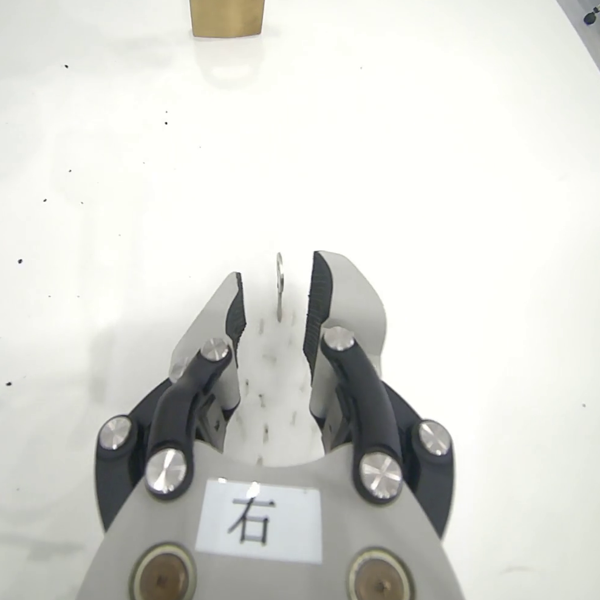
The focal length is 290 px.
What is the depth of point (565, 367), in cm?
16.7
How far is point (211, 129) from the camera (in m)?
0.17
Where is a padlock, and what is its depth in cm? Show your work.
Pixel: (225, 2)
Edge pixels: (189, 3), (264, 3)
Size in pixels = 264 − 189 = 75 px
True size ≈ 4.5 cm
Depth = focal length × true size ÷ size in pixels = 290 × 4.5 ÷ 75 = 17.4 cm
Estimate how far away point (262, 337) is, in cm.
14.8
